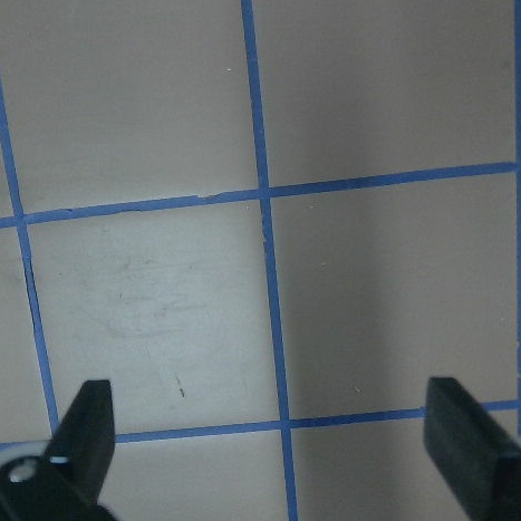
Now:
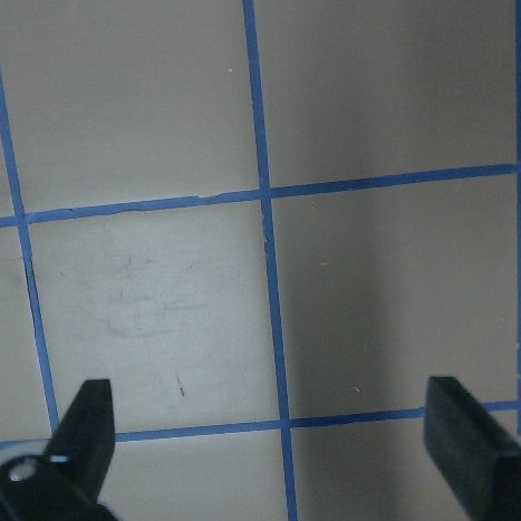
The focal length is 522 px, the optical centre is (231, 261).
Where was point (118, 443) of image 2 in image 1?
[118, 444]
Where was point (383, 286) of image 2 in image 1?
[382, 285]
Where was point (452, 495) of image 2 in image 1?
[453, 496]
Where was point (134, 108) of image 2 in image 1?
[133, 108]
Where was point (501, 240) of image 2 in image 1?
[501, 239]
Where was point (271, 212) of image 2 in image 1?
[270, 212]
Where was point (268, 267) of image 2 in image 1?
[267, 267]
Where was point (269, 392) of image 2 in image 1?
[269, 392]
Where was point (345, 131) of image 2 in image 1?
[344, 130]
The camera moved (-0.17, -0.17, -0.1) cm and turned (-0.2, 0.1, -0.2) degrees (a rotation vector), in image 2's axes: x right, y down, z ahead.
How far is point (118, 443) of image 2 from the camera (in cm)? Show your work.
Match in image 1: (118, 444)
Lens distortion: small
Without the rotation = (118, 444) rotated by (0.2, -0.1, 0.2) degrees = (117, 442)
Parallax in x = 117 - 118 = -1 px, too small to triangulate
Estimated depth ≈ 54.9 cm
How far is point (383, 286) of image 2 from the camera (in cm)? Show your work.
Match in image 1: (382, 285)
Lens distortion: small
Without the rotation = (382, 285) rotated by (0.2, -0.1, 0.2) degrees = (381, 284)
Parallax in x = 381 - 383 = -2 px, too small to triangulate
Estimated depth ≈ 51.1 cm
